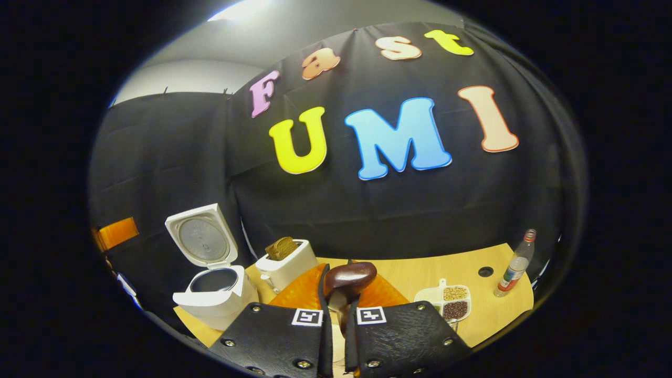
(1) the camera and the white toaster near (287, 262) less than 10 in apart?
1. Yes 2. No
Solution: 2
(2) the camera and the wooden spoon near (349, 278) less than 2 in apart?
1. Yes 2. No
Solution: 2
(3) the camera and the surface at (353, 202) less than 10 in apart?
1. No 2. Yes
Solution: 1
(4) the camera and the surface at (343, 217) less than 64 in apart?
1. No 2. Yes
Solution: 2
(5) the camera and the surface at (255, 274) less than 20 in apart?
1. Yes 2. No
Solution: 2
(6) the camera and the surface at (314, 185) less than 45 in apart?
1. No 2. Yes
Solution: 2
